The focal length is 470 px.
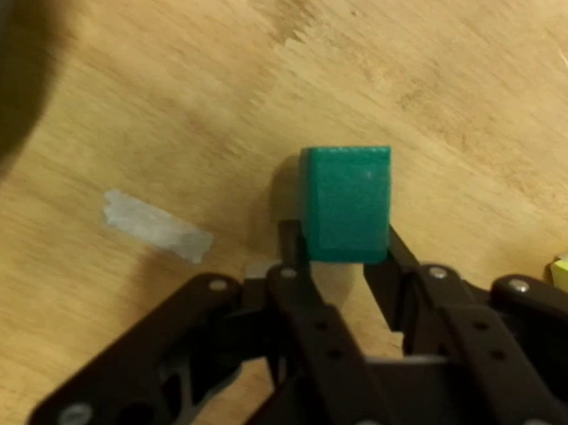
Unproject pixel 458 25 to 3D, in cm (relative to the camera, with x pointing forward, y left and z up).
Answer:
(18.6, -6.6, 7.2)

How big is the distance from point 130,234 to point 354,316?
9.2cm

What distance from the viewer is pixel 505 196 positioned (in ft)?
0.646

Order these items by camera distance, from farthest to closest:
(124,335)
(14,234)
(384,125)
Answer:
1. (384,125)
2. (14,234)
3. (124,335)

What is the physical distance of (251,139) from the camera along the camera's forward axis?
0.173 meters

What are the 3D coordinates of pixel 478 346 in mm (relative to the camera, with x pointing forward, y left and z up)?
(93, -37, -26)

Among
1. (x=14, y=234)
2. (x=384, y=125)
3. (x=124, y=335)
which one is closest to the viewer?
(x=124, y=335)

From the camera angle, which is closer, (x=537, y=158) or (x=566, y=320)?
(x=566, y=320)

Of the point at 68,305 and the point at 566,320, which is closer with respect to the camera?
the point at 566,320

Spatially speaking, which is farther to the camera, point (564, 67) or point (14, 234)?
point (564, 67)

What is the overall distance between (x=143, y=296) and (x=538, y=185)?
163 millimetres

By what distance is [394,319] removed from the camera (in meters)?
0.144

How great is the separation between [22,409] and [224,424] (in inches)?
2.93

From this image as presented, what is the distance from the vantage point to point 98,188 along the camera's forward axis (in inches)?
6.39

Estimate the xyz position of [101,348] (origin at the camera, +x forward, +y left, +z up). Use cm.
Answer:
(16.7, 6.6, -5.0)

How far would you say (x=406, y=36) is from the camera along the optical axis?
0.182 m

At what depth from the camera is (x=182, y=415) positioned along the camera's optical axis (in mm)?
99

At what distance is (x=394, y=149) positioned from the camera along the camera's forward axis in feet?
0.607

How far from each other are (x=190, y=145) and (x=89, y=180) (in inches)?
1.47

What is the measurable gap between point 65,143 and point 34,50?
0.105 feet

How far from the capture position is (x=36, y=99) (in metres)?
0.155

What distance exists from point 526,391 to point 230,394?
127 mm

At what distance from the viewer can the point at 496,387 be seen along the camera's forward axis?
0.080 meters
